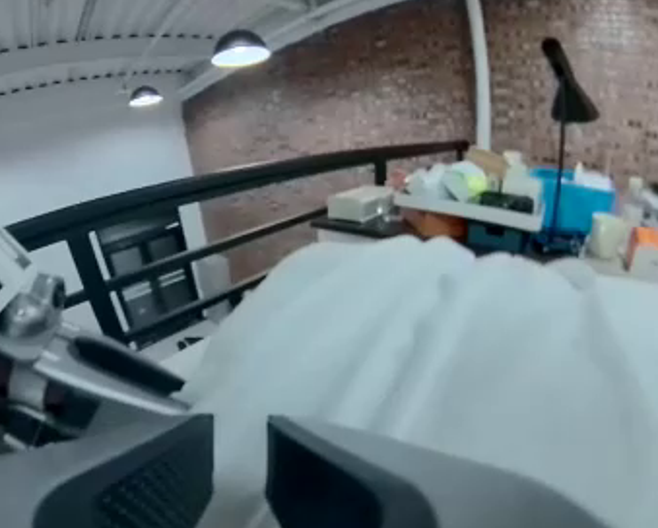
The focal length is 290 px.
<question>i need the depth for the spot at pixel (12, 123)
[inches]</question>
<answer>Depth: 107.6 in.</answer>
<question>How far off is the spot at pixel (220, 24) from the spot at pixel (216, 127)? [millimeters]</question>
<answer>My estimate is 1912 mm.</answer>
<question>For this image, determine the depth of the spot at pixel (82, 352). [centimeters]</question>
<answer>14.7 cm.</answer>
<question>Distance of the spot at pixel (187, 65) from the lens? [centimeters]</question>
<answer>It's 472.9 cm away.</answer>
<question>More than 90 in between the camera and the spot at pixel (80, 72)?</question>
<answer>Yes.</answer>
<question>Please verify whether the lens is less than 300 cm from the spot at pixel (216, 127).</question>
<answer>No.</answer>
